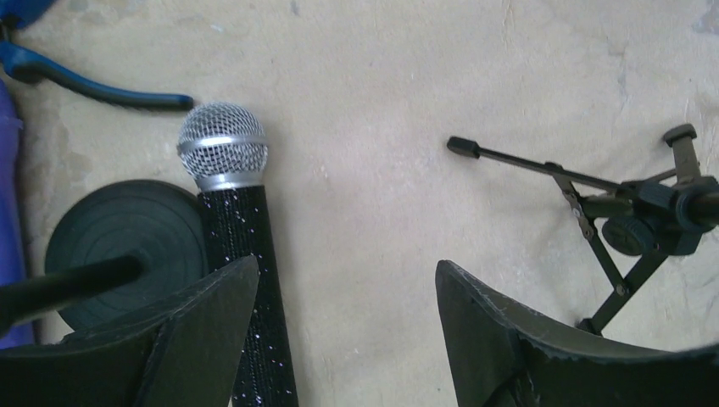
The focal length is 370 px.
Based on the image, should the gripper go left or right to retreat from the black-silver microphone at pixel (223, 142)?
right
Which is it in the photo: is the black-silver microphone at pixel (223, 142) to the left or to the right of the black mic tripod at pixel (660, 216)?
left
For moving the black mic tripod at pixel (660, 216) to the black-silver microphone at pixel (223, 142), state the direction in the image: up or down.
up
